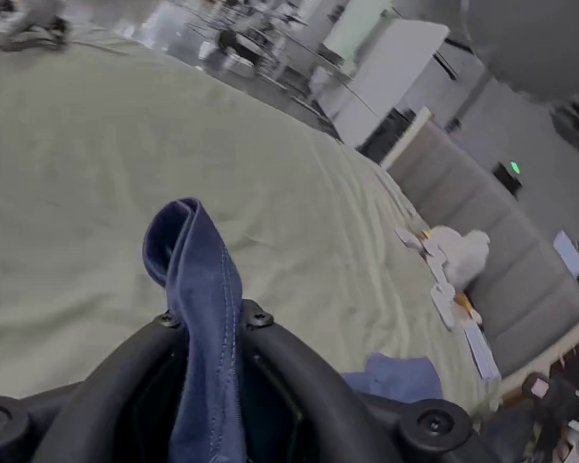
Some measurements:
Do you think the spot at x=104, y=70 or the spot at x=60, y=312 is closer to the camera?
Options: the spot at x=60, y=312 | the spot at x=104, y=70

the spot at x=60, y=312

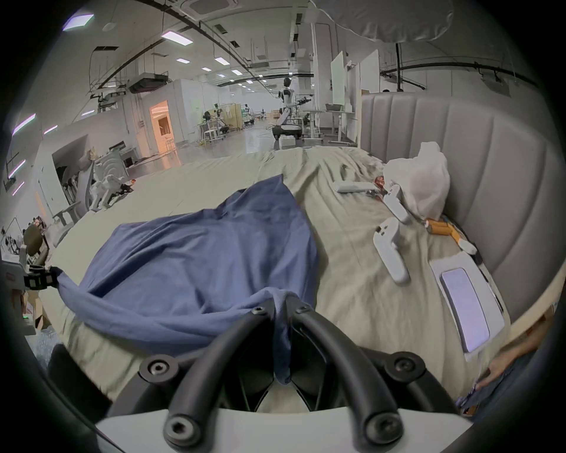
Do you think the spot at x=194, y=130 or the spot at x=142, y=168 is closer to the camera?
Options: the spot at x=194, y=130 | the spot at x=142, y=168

the spot at x=142, y=168

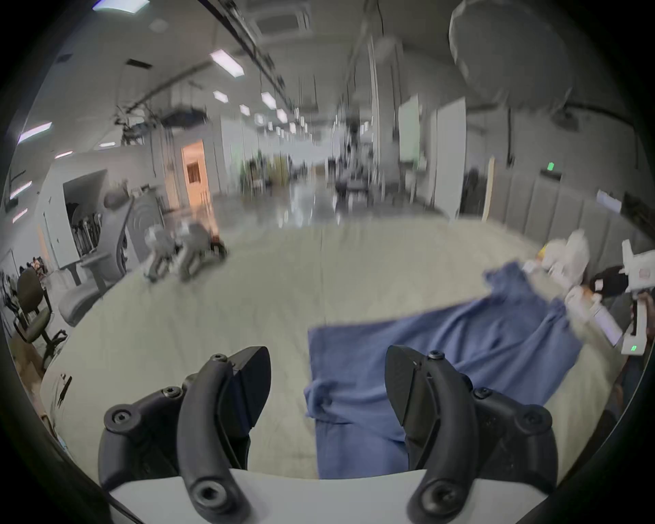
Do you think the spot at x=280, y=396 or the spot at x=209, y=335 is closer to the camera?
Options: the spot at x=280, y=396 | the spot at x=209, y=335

the spot at x=280, y=396

